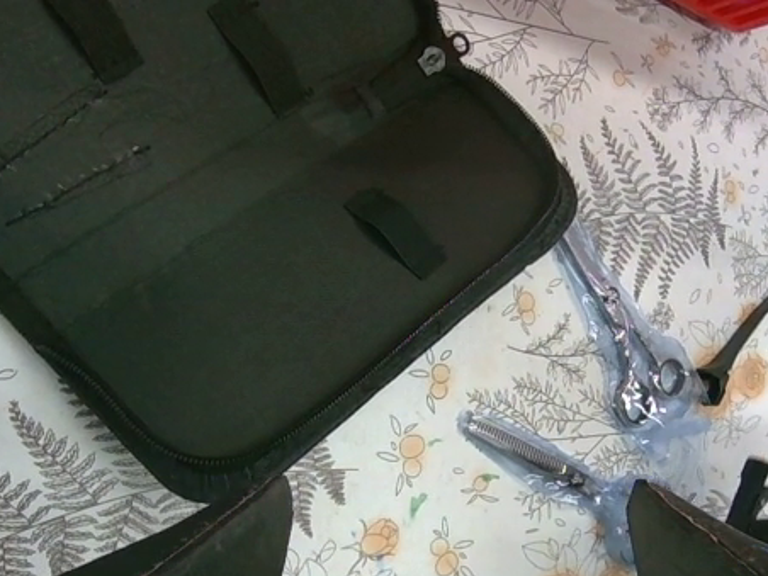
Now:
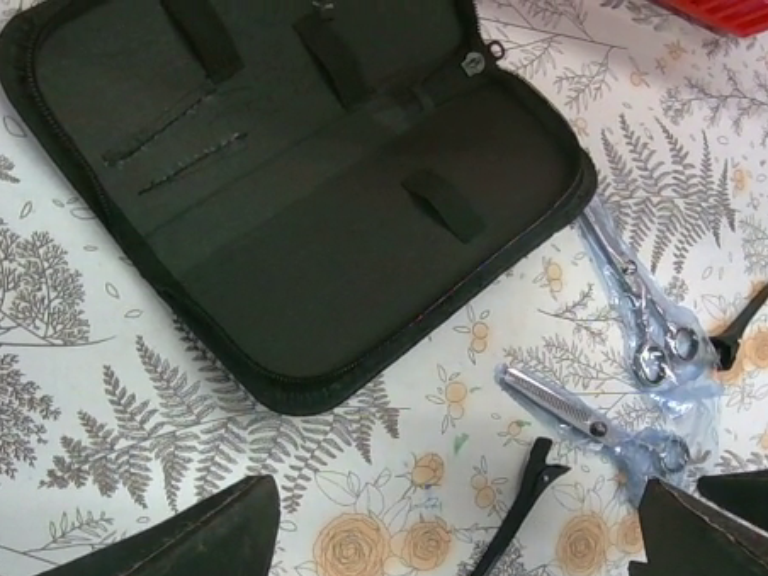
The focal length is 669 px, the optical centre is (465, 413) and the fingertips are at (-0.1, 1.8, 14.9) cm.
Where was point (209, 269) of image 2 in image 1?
[102, 318]
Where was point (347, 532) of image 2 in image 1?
out of view
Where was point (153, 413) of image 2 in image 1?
[35, 496]
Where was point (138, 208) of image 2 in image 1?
[5, 243]
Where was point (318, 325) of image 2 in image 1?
[241, 387]
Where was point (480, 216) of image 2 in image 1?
[440, 246]
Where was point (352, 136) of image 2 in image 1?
[284, 149]
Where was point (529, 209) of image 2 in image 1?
[499, 236]
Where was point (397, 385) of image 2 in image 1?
[343, 442]
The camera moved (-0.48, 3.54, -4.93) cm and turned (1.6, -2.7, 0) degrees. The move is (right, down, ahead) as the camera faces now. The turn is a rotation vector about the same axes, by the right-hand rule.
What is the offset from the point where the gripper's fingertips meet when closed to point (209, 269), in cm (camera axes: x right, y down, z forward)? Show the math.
Same point in image 1: (102, 318)
Lens distortion: small
Corrected for the turn = (102, 318) rotated by (-1.6, 2.7, 0) degrees = (143, 339)
Shift in y = 339 - 269 = 70 px
Pixels from centre = 339 - 413 = -74 px
Depth = (focal length × move down - pixels from centre × move ahead) / shift = (669 × 3.54 - (-74) × (-4.93)) / 70 = (2368.26 - 364.82) / 70 = 2003.44 / 70 = 28.6 cm
Right of the camera = (x - centre x) × depth / focal length = (209 - 465) × 28.6 / 669 = -10.9 cm
Down from the camera = (y - centre y) × depth / focal length = (269 - 413) × 28.6 / 669 = -6.2 cm
Offset = (right, down, depth) - fingertips = (-10.9, -6.2, 28.6) - (-0.1, 1.8, 14.9) = (-10.8, -8.0, 13.7) cm
Is that point where the fingertips would close? no
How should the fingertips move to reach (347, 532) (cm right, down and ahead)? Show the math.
Same point in image 1: out of view, so can't triangulate
Depth ≈ 33.0 cm
Right of the camera = (x - centre x) × depth / focal length = (347 - 465) × 33.0 / 669 = -5.8 cm
Down from the camera = (y - centre y) × depth / focal length = (532 - 413) × 33.0 / 669 = 5.9 cm
Offset = (right, down, depth) - fingertips = (-5.8, 5.9, 33.0) - (-0.1, 1.8, 14.9) = (-5.7, 4.1, 18.1) cm
Is that point where the fingertips would close? no
